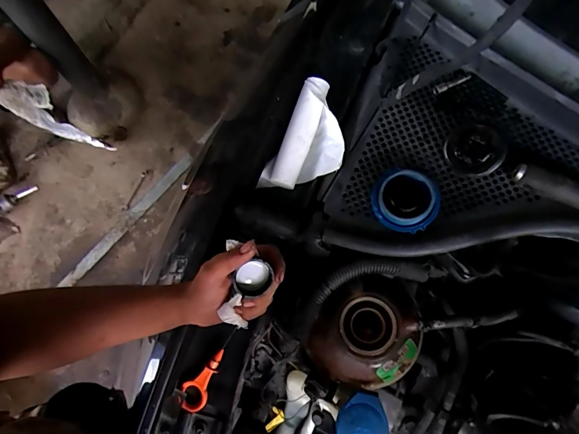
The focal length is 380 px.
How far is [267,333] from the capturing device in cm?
51.2

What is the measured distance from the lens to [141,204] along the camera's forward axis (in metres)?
1.47

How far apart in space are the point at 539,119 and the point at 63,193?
1588mm

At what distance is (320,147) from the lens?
53.6 centimetres

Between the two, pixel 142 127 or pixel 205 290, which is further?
pixel 142 127

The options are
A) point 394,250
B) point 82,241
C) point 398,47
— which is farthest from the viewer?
point 82,241

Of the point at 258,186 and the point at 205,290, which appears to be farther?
the point at 258,186

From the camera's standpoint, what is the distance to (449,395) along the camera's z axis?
1.627ft

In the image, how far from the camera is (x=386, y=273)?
48.1cm

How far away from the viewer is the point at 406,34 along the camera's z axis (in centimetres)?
51.5

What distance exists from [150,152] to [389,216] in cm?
132.6

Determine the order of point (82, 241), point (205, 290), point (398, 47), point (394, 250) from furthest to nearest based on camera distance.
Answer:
point (82, 241) > point (398, 47) > point (394, 250) > point (205, 290)

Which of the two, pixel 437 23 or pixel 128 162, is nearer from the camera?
pixel 437 23

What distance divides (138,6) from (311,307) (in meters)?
1.95

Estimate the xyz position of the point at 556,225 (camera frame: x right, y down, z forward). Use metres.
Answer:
(0.295, 0.010, 0.421)

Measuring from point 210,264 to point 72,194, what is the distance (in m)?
1.37

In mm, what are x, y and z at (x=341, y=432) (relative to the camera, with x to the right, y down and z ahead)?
(64, 262, 463)

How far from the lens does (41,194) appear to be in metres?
1.48

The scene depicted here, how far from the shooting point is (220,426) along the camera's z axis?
0.50 m

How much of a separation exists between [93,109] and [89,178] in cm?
28.1

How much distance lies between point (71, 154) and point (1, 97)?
479 mm

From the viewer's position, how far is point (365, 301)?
1.583 feet

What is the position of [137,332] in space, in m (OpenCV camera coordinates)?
(-0.171, 0.130, 0.426)
